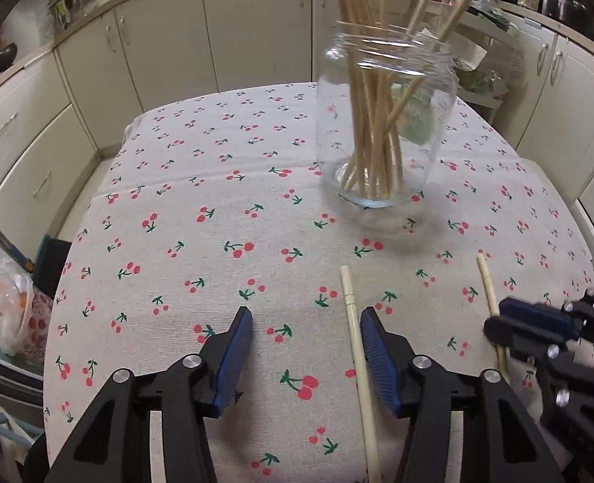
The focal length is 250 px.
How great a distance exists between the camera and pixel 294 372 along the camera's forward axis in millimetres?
110

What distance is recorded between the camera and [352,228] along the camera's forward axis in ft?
0.531

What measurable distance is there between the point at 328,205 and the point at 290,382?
11.6cm

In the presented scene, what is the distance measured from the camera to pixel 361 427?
9.1cm

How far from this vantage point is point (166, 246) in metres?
0.156

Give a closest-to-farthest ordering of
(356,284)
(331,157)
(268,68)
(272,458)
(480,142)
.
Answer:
(272,458) < (356,284) < (331,157) < (480,142) < (268,68)

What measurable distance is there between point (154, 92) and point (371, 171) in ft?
3.569

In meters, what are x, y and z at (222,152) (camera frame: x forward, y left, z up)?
(0.217, 0.070, 0.083)

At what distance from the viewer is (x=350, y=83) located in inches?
4.33

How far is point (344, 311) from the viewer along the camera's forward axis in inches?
5.06

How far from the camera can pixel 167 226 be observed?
166 mm

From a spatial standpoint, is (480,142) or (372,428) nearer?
(372,428)

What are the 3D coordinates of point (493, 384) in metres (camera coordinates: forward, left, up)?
(0.053, -0.064, -0.046)

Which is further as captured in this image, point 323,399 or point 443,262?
point 443,262

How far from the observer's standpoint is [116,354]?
0.360 ft

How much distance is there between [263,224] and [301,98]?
0.683 feet

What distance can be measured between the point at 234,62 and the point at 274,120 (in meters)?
0.774

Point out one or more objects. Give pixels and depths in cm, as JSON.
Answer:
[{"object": "jar", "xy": [384, 121], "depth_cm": 12.3}]
